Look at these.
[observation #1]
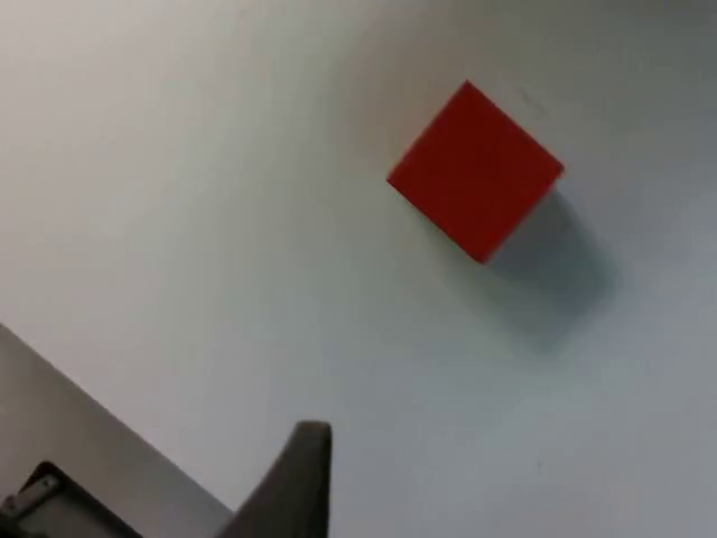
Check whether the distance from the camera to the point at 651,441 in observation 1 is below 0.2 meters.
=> no
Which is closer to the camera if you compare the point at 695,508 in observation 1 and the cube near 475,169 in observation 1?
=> the cube near 475,169 in observation 1
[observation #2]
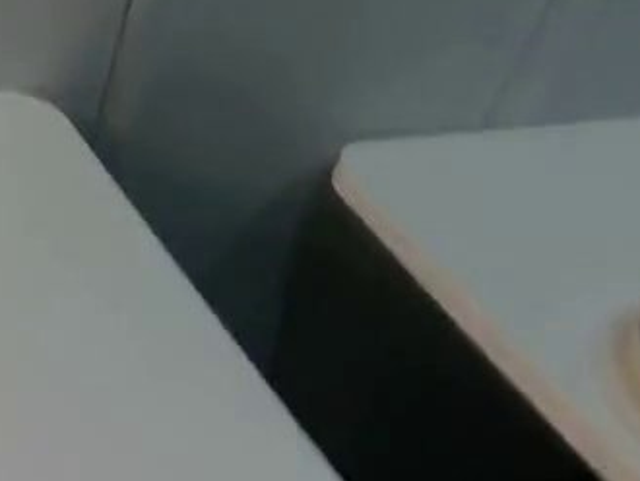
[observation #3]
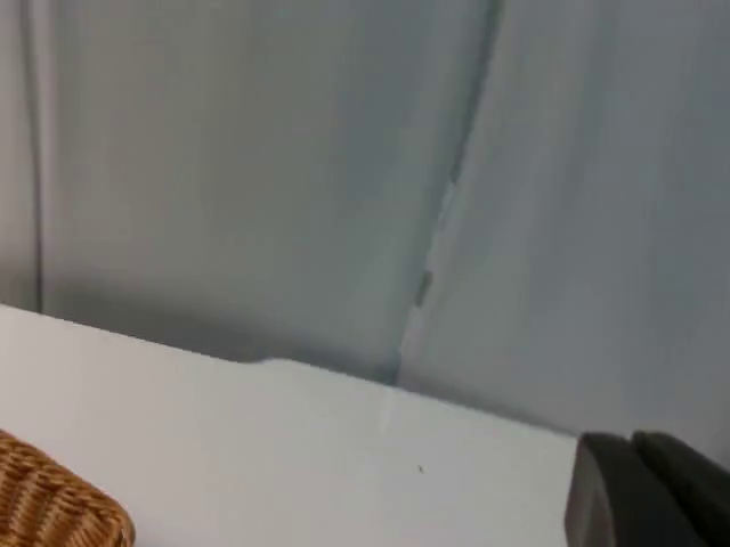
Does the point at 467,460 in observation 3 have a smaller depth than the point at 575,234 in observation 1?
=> no
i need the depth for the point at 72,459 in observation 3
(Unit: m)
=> 0.573 meters
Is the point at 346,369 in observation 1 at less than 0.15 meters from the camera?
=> no
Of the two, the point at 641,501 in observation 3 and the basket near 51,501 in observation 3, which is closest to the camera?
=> the point at 641,501 in observation 3
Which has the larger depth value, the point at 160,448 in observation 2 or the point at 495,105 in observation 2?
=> the point at 495,105 in observation 2
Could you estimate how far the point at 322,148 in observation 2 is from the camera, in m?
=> 1.013 meters
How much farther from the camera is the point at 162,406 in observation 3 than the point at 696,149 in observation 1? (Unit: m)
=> 0.357 meters
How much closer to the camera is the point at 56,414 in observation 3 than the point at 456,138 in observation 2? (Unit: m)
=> 0.485 meters
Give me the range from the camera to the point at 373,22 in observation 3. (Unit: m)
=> 0.613 meters
